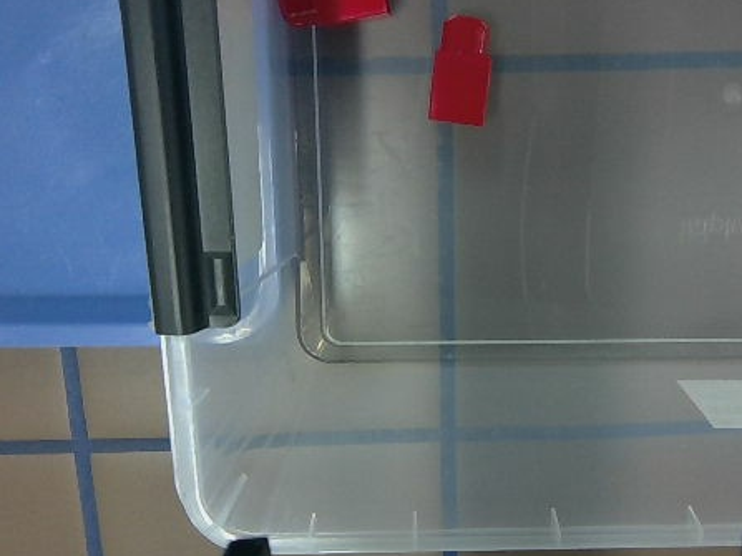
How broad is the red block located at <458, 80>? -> 0.030 metres.
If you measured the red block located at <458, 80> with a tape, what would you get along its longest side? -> 0.057 metres.
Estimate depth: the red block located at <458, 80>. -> 0.416 metres.
